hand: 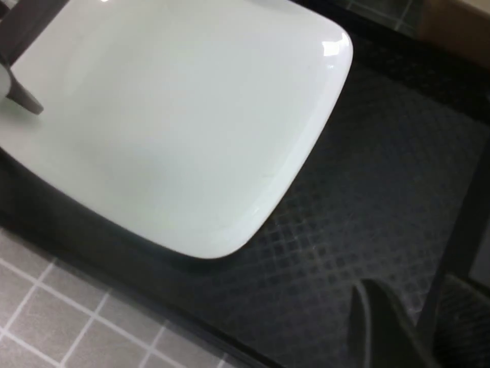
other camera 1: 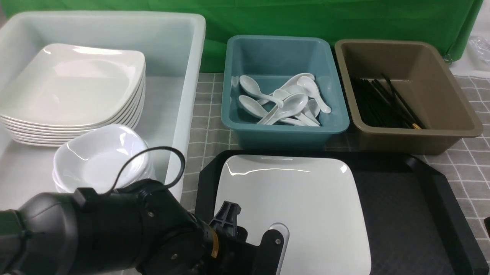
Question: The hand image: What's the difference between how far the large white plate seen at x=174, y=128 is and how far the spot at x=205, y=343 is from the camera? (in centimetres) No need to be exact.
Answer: 5 cm.

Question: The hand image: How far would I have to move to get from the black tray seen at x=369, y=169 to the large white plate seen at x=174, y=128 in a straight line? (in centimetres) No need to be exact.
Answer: Somewhere around 16 cm.

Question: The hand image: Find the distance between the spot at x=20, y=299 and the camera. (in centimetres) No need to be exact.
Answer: The depth is 33 cm.

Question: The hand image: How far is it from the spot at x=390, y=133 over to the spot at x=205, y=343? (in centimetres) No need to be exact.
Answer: I'd say 23 cm.

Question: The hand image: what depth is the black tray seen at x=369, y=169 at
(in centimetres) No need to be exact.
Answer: Looks like 38 cm.

